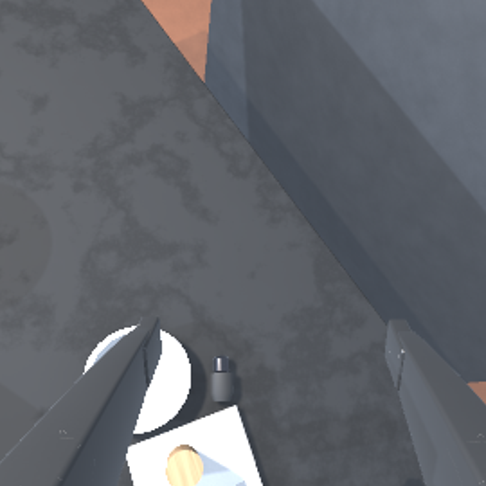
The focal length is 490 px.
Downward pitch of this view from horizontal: 70 deg
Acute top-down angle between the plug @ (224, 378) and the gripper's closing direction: 86 deg
